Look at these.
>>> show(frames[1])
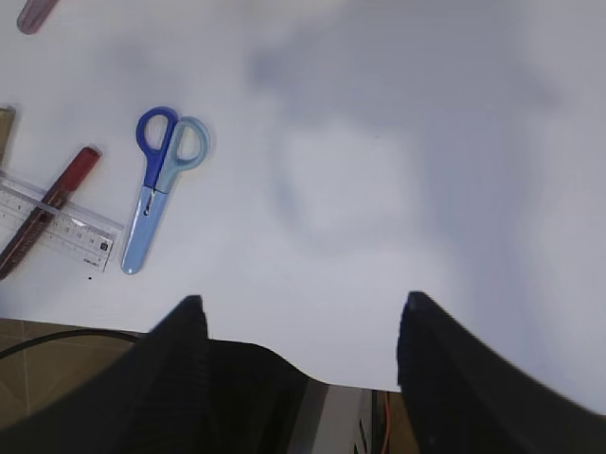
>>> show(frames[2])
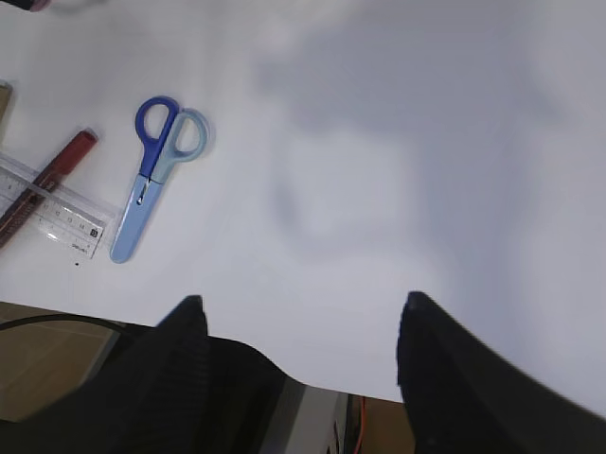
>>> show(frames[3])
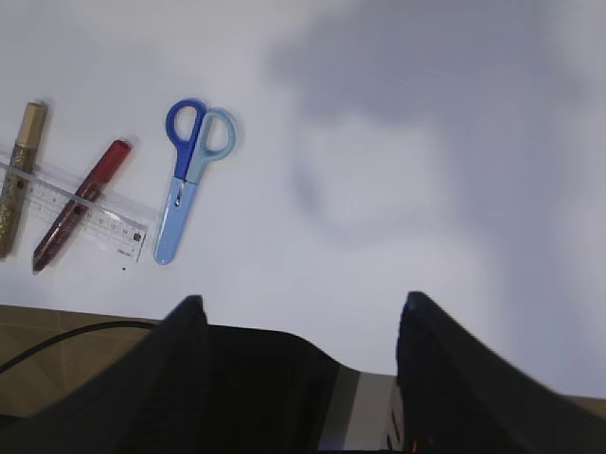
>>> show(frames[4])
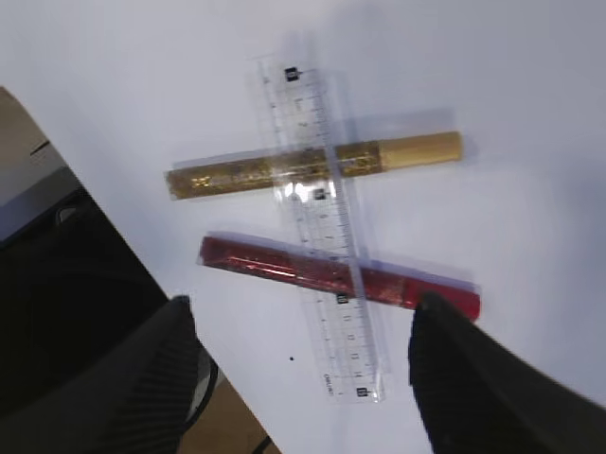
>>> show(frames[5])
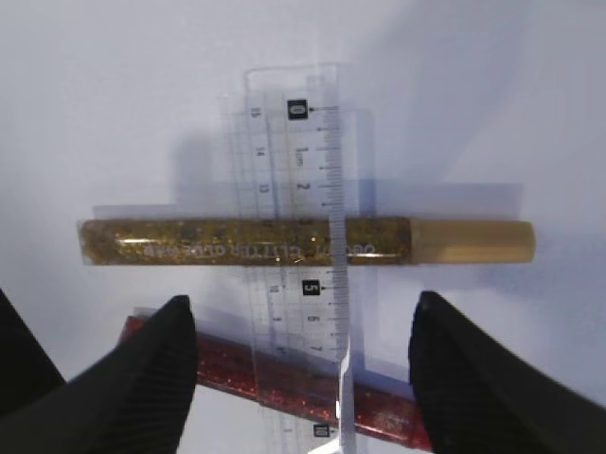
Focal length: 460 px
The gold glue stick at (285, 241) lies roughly 0.8 in from the fingertips.
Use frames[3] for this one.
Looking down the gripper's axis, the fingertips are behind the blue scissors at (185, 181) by 8.2 in.
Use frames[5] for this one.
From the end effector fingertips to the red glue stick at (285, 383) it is 1.5 in.
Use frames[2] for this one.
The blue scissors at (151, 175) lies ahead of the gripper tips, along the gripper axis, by 8.1 in.
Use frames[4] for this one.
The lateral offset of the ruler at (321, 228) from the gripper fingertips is 0.4 in right.
